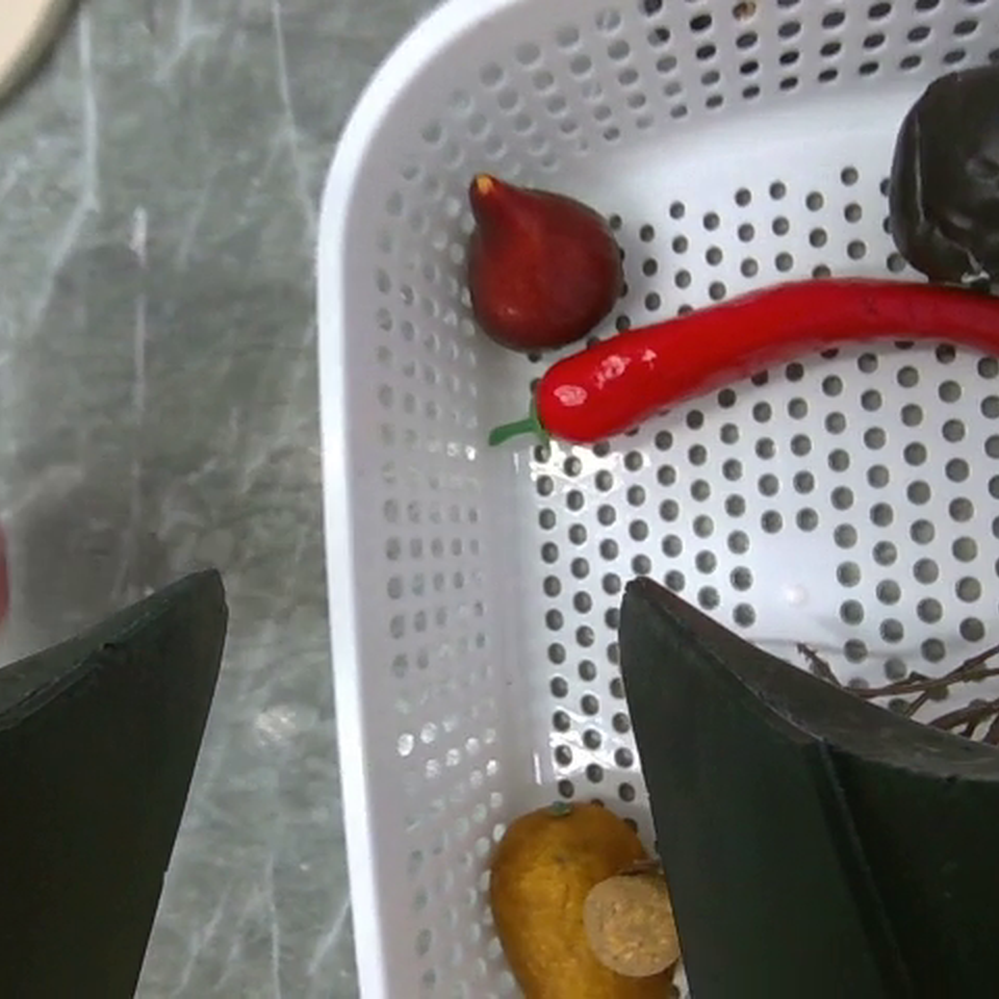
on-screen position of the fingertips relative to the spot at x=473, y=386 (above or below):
Below.
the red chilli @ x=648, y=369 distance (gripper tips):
13.7 centimeters.
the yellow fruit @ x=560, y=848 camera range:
24.9 centimeters.
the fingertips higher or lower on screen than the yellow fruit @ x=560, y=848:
Higher.
